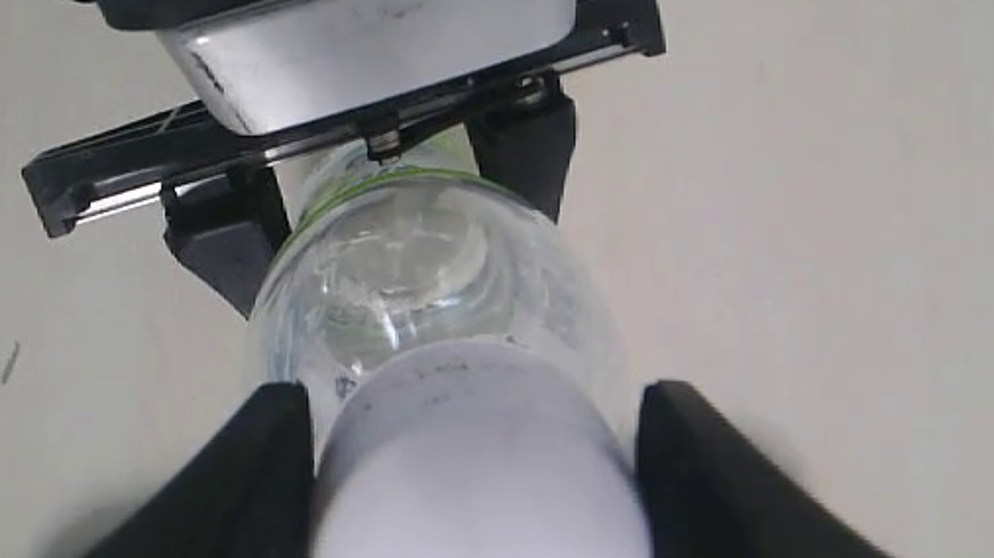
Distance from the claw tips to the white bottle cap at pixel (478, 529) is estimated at 2.2 cm.
